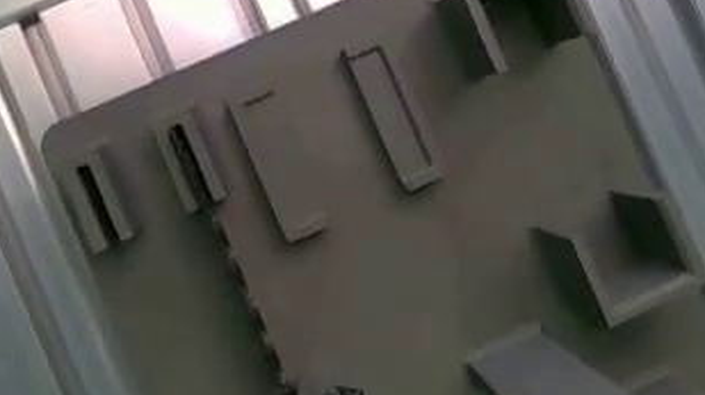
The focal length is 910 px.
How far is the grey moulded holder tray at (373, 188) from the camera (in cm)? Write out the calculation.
True size ≈ 20.9 cm
Opposite edges: (140, 384), (644, 168)
Apparent size = √((644 − 140)² + (384 − 168)²) = 548 px
Distance = focal length × true size / apparent size = 910 × 20.9 / 548 = 34.7 cm
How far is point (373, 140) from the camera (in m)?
0.344
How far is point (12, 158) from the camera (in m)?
0.352
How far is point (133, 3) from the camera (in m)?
0.361
